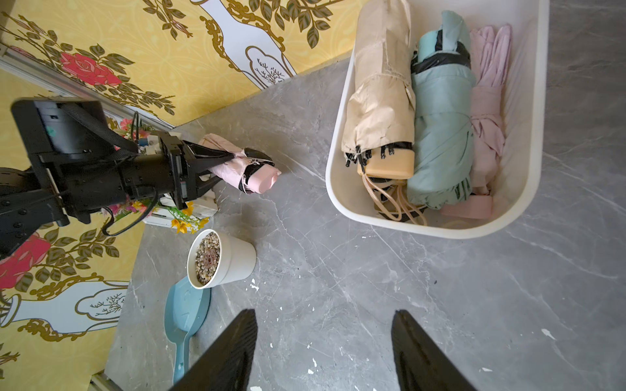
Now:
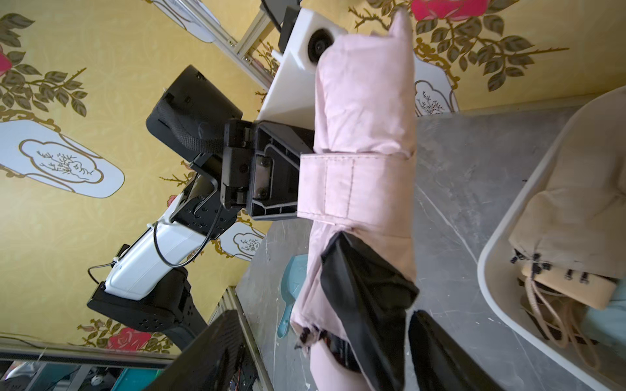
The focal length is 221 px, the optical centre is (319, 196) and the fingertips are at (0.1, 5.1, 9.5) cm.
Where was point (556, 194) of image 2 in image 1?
[358, 93]
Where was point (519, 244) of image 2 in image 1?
[345, 146]
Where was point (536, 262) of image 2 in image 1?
[359, 153]
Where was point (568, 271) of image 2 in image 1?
[381, 151]
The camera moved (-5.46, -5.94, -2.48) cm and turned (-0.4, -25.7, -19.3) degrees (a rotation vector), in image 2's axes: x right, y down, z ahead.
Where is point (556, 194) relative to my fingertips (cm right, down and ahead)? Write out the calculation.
Same point in image 1: (358, 93)
Lens distortion: small, but non-square pixels can throw off triangulation
Depth ~ 18.9 cm
Right of the camera = (x - centre x) * depth / focal length = (556 - 319) * 18.9 / 221 = 20.3 cm
Down from the camera = (y - centre y) * depth / focal length = (194 - 196) * 18.9 / 221 = -0.2 cm
From the fingertips = (right, down, depth) - fingertips = (20.3, -0.2, 18.9) - (0.1, 5.1, 9.5) = (20.2, -5.3, 9.4) cm
Between the fingers? no
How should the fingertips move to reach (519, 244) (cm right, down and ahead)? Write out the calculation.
Same point in image 1: (345, 146)
Lens distortion: small, but non-square pixels can throw off triangulation
Depth ~ 19.2 cm
Right of the camera ~ 17.4 cm
Down from the camera ~ 3.9 cm
From the fingertips = (right, down, depth) - fingertips = (17.4, 3.9, 19.2) - (0.1, 5.1, 9.5) = (17.3, -1.2, 9.7) cm
Between the fingers? no
